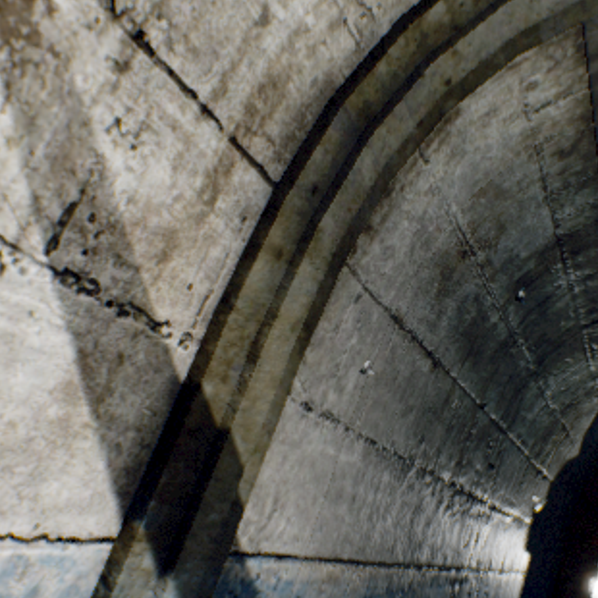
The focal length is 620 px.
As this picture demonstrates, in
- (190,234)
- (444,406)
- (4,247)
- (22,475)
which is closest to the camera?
(4,247)

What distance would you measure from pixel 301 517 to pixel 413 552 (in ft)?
2.87

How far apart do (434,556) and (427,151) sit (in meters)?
1.66

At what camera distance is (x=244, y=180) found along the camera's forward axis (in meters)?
1.13

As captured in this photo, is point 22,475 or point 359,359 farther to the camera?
point 359,359

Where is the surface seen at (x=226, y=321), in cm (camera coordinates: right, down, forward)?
(-12, 4, 112)

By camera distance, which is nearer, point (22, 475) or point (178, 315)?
point (22, 475)

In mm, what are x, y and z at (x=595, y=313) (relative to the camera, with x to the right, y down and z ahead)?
(1403, 69, 2709)

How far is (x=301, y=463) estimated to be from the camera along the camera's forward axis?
1.46m

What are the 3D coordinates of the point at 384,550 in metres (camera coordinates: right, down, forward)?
(0.29, 0.81, 1.95)

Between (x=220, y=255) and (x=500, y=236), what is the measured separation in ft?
3.71

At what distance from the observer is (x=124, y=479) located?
104 centimetres

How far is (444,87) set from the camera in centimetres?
131

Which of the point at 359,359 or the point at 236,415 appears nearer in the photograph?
the point at 236,415

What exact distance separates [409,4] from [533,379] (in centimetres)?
217

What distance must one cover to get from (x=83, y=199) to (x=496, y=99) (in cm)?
104

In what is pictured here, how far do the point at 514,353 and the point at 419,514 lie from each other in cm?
84

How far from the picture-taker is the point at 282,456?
1.39m

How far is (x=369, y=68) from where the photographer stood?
1.20 metres

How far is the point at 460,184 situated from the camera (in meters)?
1.64

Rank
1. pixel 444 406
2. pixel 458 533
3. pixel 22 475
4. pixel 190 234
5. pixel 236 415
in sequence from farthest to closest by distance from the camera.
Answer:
pixel 458 533
pixel 444 406
pixel 236 415
pixel 190 234
pixel 22 475

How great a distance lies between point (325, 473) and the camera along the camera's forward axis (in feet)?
5.10

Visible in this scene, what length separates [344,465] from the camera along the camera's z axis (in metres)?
1.63
